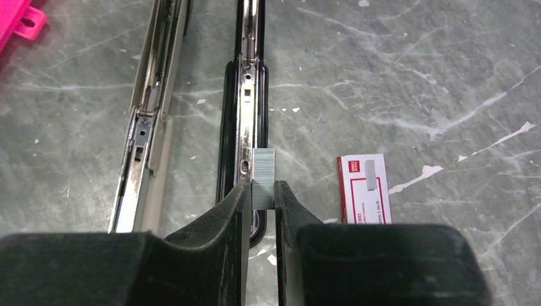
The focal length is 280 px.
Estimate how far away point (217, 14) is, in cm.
25.2
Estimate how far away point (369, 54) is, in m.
0.266
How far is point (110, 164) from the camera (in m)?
0.219
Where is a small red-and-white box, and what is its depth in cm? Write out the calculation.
Location: (361, 168)
Opposite edges: (341, 192), (387, 188)
Size in the image = sqrt((387 - 341)**2 + (192 - 188)**2) = 46 px
True size ~ 4.1 cm
Depth = focal length * true size / size in the image = 280 * 4.1 / 46 = 25.0 cm
